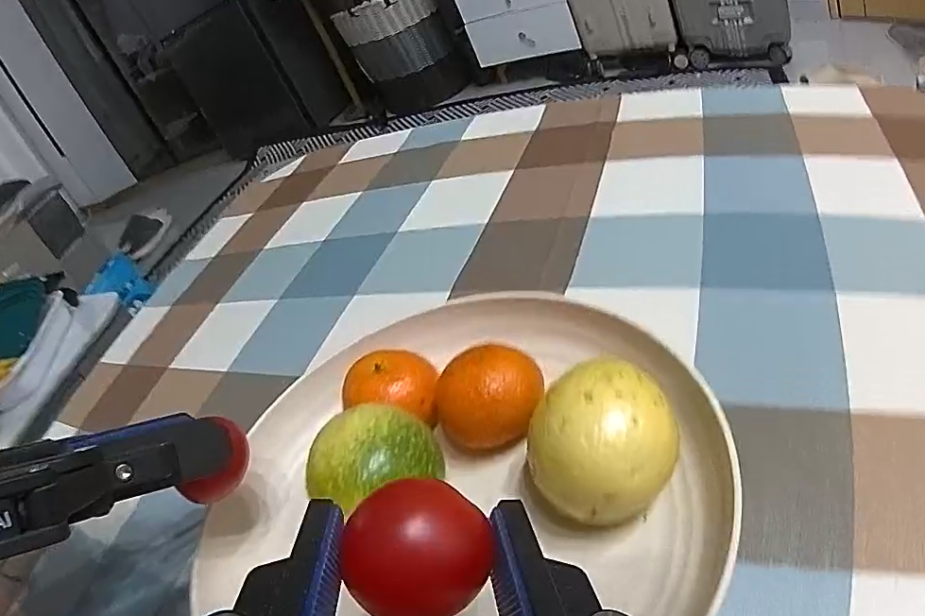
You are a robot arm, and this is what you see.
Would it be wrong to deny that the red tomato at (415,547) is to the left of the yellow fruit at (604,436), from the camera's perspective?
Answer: Yes
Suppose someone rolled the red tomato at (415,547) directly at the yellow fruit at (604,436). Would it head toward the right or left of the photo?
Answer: Right
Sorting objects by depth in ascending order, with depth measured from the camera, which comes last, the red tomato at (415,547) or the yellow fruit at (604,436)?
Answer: The yellow fruit
